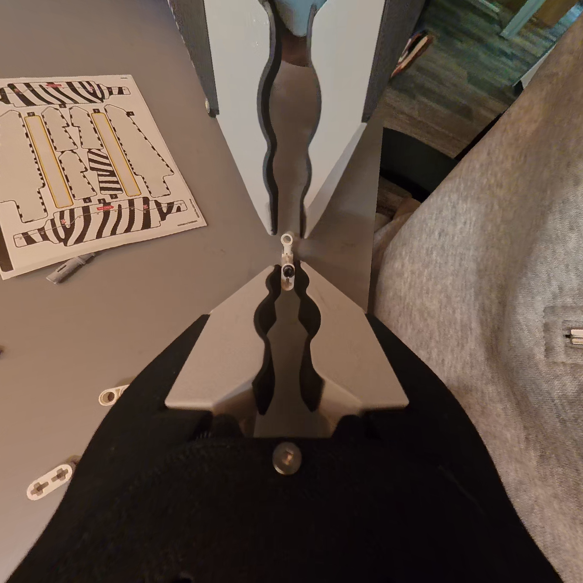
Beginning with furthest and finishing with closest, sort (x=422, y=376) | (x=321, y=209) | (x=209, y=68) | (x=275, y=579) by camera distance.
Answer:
(x=321, y=209)
(x=209, y=68)
(x=422, y=376)
(x=275, y=579)

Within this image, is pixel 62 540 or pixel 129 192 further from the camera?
pixel 129 192

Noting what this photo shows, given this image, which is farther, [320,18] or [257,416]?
[257,416]

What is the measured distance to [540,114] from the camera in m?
0.15

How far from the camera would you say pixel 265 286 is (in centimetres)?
11.2

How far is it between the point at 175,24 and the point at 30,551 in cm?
34.8

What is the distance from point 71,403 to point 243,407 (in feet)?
0.35

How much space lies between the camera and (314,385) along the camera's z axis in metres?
0.07

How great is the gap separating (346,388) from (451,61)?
299.8 cm

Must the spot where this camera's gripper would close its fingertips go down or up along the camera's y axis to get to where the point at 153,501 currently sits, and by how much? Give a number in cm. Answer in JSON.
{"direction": "down", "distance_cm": 5.2}

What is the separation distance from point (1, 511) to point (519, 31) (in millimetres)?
4543

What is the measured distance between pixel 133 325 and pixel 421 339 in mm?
170

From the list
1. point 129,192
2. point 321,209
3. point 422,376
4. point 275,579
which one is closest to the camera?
point 275,579

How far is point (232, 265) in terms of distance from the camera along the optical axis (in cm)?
16.3

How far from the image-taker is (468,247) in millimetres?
164

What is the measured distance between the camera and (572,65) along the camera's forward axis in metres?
0.14

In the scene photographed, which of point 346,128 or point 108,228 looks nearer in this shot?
point 346,128

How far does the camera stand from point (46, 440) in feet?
0.36

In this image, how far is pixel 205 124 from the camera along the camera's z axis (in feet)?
0.64

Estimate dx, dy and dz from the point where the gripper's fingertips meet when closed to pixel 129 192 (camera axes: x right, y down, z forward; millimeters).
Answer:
(-104, -49, 4)

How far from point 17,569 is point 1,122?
22.9cm

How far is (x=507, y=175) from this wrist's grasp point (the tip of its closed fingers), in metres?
0.16

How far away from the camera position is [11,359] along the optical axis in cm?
11.6

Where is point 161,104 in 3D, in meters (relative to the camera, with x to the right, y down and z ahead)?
(-0.102, -0.145, 0.190)

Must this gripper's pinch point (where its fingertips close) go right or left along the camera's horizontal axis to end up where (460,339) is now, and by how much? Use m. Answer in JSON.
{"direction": "right", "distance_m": 0.102}

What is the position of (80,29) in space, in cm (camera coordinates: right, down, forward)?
(-16.6, -20.6, 19.2)

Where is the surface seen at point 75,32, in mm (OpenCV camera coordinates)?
(-168, -202, 191)
